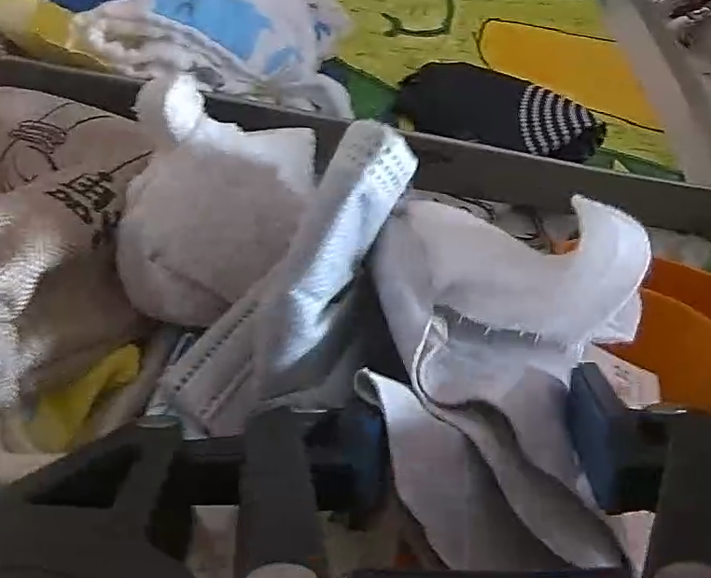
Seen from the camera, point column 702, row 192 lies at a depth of 29.0 centimetres.
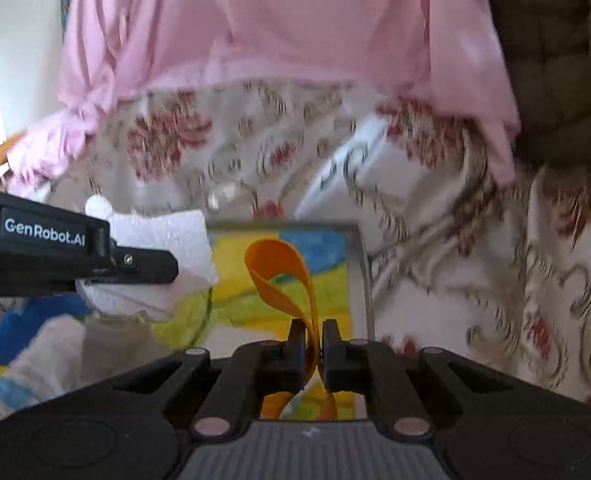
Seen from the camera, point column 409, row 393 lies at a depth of 6.5 centimetres.
